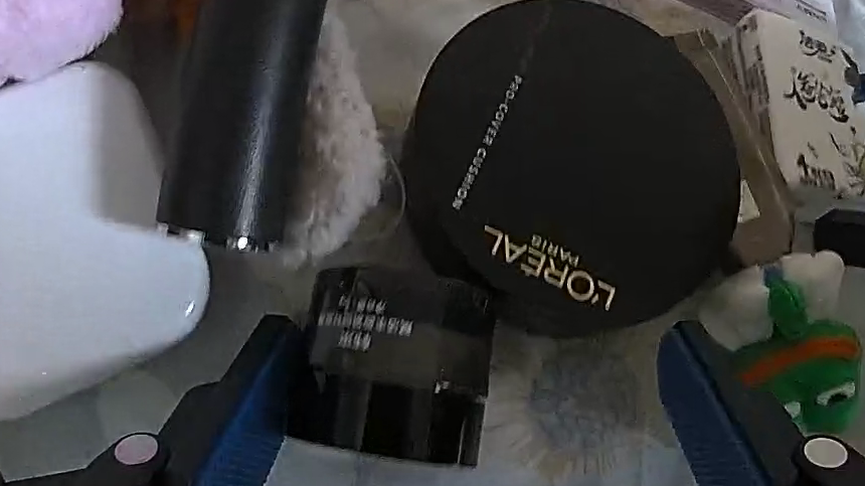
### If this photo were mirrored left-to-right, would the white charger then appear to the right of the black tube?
yes

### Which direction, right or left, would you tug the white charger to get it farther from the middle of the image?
left

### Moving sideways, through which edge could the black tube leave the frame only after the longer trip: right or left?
right

